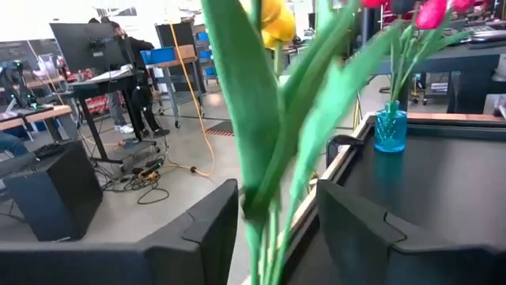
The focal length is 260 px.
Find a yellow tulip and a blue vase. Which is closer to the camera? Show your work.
Yellow tulip: at (278, 19), depth ~ 17.3 cm
Blue vase: at (390, 127), depth ~ 55.0 cm
Compare the depths: 17.3 < 55.0
Closer: yellow tulip
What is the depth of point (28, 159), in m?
1.73
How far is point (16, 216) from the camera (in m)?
2.11
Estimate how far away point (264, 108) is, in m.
0.10
